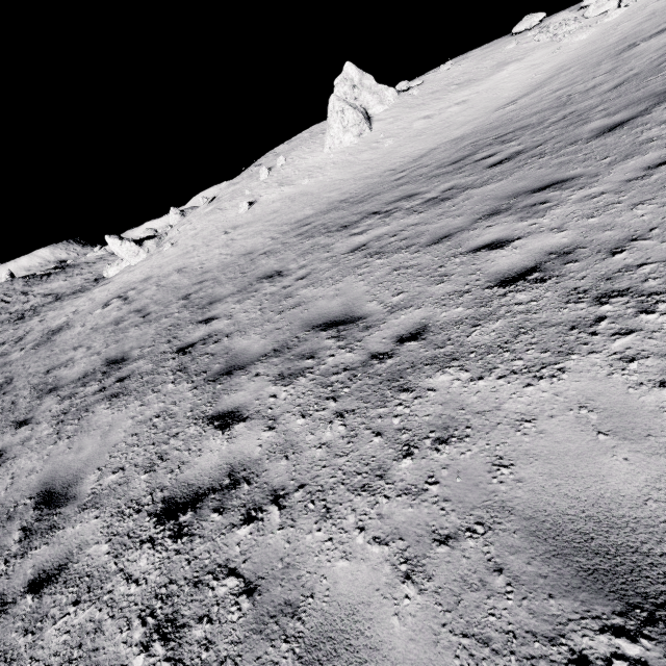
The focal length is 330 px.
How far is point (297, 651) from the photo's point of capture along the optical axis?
1.74 metres

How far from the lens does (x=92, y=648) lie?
224 cm

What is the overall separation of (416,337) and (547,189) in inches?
150

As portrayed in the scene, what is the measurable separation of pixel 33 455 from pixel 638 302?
7904mm

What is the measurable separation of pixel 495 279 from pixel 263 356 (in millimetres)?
3205

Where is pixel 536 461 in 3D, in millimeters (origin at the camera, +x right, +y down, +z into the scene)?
(1225, 774, 2006)

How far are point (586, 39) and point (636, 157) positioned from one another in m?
15.8

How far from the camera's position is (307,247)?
30.0ft

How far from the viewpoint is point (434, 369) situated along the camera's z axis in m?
3.05

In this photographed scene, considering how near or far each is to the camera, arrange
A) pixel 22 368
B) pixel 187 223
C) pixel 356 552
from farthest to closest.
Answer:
pixel 187 223
pixel 22 368
pixel 356 552

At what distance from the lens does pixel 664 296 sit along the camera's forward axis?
2545 mm

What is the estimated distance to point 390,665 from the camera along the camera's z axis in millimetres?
1545

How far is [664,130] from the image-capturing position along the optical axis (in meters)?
5.15

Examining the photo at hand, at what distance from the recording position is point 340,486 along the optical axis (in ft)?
8.10

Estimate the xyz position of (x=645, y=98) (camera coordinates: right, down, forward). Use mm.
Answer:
(6298, -4726, 6707)

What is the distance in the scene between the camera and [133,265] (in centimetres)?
2392

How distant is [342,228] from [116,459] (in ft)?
24.1

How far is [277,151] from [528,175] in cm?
2033

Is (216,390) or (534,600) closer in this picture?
(534,600)

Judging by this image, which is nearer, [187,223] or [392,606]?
[392,606]

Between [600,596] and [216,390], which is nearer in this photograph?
[600,596]

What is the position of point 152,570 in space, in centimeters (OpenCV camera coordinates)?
(-139, 183, 256)

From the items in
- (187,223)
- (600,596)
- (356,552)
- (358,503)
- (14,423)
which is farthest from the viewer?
(187,223)
